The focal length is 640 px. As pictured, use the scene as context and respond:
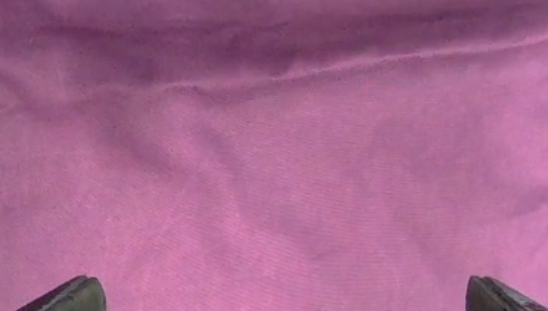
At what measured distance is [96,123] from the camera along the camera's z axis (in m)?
0.221

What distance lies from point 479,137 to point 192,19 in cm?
14.0

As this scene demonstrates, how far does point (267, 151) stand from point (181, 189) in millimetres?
36

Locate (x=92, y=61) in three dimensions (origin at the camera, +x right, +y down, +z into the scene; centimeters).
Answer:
(-6.0, -3.1, 21.4)

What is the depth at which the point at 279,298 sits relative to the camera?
0.274 meters

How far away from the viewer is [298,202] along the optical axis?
0.262 metres

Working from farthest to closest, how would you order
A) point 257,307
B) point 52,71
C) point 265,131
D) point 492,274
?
1. point 492,274
2. point 257,307
3. point 265,131
4. point 52,71

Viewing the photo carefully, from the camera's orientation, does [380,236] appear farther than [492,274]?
No

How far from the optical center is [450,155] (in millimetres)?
282

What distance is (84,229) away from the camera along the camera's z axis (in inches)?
9.15

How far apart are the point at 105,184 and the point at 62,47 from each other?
0.166 feet

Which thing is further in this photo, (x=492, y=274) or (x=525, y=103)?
(x=492, y=274)

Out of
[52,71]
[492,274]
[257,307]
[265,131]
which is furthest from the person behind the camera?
[492,274]

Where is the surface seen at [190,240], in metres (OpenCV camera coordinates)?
(-0.033, 0.034, 0.250)

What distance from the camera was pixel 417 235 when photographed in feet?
0.954

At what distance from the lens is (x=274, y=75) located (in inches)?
9.37

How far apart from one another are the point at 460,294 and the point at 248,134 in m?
0.146

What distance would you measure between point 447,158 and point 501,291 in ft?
0.526

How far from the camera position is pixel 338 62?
245 mm

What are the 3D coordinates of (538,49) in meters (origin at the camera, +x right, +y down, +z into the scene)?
(0.116, -0.046, 0.280)

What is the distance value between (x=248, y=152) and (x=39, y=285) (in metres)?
0.092

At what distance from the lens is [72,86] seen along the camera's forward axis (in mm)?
215

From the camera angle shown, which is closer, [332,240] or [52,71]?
[52,71]
